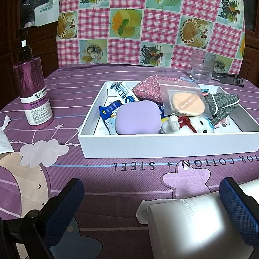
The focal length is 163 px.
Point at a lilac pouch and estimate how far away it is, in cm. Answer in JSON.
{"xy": [137, 121], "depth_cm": 21.7}
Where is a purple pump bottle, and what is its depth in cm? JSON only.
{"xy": [34, 92], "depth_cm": 22.2}
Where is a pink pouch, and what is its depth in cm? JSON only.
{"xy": [147, 89], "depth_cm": 26.9}
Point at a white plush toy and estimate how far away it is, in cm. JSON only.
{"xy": [186, 124], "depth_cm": 21.3}
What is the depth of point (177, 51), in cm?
55.0
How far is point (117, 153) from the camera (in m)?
0.20
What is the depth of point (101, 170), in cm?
19.3
